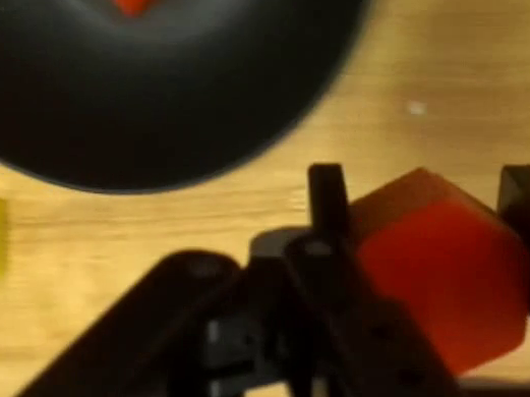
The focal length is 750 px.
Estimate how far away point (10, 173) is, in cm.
31.7
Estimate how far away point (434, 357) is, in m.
0.091
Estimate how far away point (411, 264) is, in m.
0.139
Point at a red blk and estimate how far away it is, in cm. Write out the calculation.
Location: (445, 281)
Edge pixels: (379, 189), (521, 344)
Size in the image = sqrt((521 - 379)^2 + (344 - 189)^2) = 210 px
True size: about 4.1 cm
Distance from the camera = focal length * true size / size in the image = 750 * 4.1 / 210 = 14.6 cm
